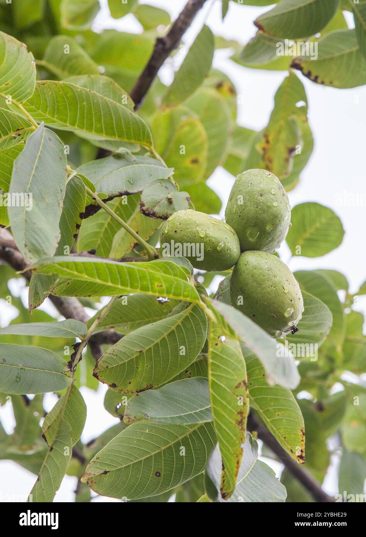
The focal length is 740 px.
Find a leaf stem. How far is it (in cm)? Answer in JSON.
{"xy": [124, 225], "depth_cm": 41.9}
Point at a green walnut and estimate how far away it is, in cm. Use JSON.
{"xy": [266, 292], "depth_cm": 40.3}
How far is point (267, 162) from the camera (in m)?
0.597
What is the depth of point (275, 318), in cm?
40.5
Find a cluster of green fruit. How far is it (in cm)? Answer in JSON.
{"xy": [255, 245], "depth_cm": 43.6}
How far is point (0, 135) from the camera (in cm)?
41.5
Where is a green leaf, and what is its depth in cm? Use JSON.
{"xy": [227, 403], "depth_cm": 35.0}
